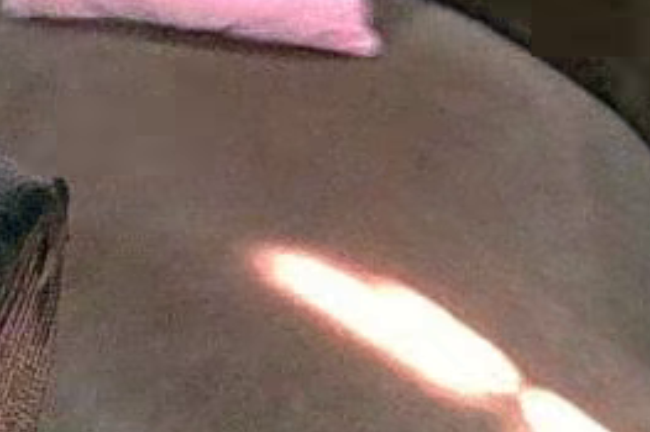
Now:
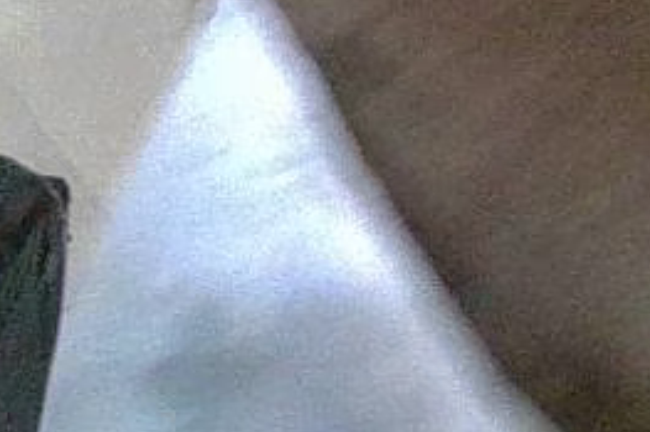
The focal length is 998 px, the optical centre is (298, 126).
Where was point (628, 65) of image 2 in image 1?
[95, 311]
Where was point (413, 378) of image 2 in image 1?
out of view
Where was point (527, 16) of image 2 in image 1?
hidden
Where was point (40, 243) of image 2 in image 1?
on the gripper
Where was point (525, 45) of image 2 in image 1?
hidden
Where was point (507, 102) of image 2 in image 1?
hidden
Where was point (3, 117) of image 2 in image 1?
out of view
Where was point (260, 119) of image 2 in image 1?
out of view
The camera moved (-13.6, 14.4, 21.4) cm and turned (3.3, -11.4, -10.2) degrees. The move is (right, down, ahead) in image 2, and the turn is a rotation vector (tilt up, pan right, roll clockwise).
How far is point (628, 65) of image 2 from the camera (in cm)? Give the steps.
Match in image 1: (95, 311)
Lens distortion: small
Without the rotation = (95, 311) rotated by (-3.3, 11.4, 10.2) degrees = (260, 345)
Disparity in x = 260 - 628 = -368 px
Pixels from centre = 260 - 298 = -38 px
Depth = (focal length * move right - pixels from centre * move ahead) / disparity = (998 * (-13.6) - (-38) * 21.4) / (-368) = (-13572.8 - (-813.2)) / (-368) = -12759.6 / (-368) = 34.7 cm
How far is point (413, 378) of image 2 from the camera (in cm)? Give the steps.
Match in image 1: out of view, so can't triangulate
Depth by eye ≈ 25.4 cm
